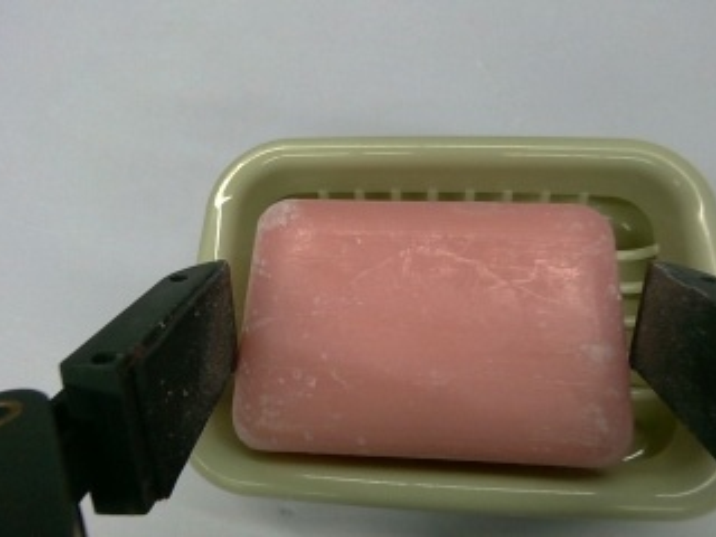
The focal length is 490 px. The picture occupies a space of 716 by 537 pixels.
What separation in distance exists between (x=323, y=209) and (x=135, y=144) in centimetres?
10.1

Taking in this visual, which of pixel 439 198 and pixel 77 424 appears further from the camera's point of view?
pixel 439 198

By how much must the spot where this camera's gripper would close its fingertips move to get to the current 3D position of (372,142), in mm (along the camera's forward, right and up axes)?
(14, -13, 39)

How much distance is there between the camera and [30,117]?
0.183 metres

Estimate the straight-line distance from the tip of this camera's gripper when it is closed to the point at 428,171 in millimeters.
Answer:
33

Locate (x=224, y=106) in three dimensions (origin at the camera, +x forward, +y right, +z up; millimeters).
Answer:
(173, -46, 57)

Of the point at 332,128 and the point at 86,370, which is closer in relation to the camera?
the point at 86,370

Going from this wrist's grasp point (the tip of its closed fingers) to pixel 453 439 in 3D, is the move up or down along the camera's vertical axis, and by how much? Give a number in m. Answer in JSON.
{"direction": "down", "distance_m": 0.026}

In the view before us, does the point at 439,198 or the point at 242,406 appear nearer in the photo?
the point at 242,406

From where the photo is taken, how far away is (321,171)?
0.127 metres

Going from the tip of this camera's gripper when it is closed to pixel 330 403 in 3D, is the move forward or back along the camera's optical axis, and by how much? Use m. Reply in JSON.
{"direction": "back", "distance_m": 0.017}

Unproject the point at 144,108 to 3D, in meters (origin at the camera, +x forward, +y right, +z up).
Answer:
(0.177, -0.075, 0.057)

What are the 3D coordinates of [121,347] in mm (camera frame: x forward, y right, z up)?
(66, -31, -10)

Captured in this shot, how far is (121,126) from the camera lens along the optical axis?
0.176 meters

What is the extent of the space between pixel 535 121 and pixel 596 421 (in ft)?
0.334

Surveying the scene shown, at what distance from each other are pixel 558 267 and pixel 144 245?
4.98 inches

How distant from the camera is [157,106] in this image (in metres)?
0.177

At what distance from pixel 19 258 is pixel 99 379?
129mm

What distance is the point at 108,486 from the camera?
0.220 ft

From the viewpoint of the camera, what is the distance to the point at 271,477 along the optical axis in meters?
0.102

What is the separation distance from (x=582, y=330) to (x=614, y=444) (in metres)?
0.022

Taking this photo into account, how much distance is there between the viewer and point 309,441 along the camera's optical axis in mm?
96

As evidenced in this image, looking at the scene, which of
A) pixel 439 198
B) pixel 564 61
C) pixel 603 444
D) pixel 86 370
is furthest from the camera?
pixel 564 61

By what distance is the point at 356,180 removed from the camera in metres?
0.127

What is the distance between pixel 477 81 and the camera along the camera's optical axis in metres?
0.161

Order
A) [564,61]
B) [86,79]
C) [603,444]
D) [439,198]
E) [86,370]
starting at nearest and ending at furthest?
[86,370], [603,444], [439,198], [564,61], [86,79]

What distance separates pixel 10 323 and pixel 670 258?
0.189 metres
